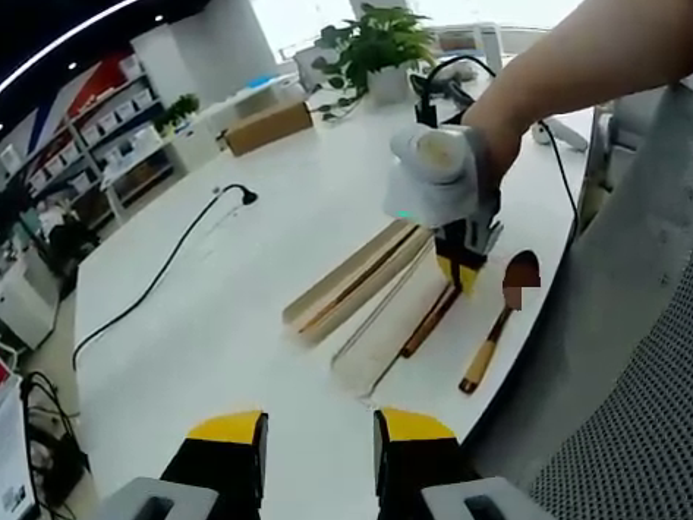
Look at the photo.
The distance between the camera and the spot at pixel column 144, row 75 comes out to one hundred forty-nine inches.
The distance between the camera and the spot at pixel column 180, row 114 comes out to one hundred eleven inches.
The distance between the camera and the spot at pixel column 548, row 347 comes out to ten inches.
The distance between the camera and the spot at pixel column 324, row 214 comes out to twenty-one inches.
The distance between the camera and the spot at pixel column 257, row 298 comes out to seventeen inches.
